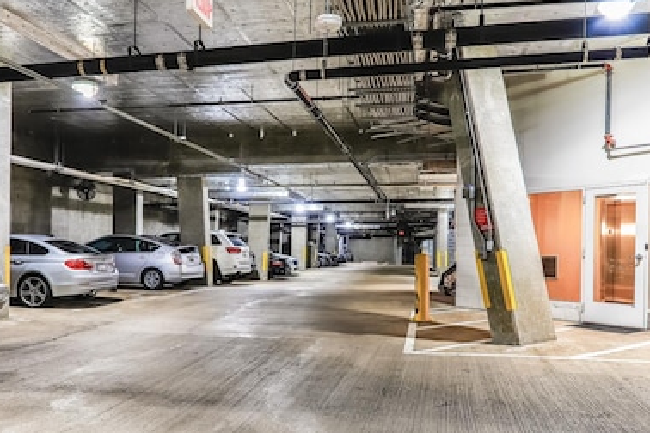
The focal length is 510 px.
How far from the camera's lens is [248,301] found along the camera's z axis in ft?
39.5

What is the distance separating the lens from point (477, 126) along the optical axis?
7.77 metres

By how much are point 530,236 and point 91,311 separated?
789 cm

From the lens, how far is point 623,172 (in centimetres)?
933

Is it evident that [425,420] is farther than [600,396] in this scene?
No

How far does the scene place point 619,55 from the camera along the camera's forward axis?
20.1 ft

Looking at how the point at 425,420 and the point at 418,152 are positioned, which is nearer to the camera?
the point at 425,420

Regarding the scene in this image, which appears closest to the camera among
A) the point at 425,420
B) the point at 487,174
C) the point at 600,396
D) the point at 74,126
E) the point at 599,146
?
the point at 425,420

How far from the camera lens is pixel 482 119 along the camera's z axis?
7.86 meters

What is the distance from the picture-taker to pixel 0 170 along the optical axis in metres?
8.53

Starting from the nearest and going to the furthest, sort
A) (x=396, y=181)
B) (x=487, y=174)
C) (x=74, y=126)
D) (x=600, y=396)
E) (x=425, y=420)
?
(x=425, y=420), (x=600, y=396), (x=487, y=174), (x=74, y=126), (x=396, y=181)

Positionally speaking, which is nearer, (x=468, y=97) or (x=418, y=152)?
(x=468, y=97)

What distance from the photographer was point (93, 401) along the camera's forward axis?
4.03m

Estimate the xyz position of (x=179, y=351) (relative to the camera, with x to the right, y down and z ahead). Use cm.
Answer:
(-182, 169, 610)

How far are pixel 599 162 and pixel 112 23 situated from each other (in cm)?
872

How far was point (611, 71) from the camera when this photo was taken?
31.2 ft

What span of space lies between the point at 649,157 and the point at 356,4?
5.99 metres

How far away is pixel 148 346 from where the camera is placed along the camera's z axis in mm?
6347

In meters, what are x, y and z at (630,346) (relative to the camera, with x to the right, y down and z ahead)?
(4.29, 1.86, 7.32)

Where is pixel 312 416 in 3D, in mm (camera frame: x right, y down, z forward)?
(-108, 1574, 3860)

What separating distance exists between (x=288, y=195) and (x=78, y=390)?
1925 cm

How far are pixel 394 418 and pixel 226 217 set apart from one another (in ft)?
95.7

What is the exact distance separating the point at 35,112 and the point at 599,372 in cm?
1321
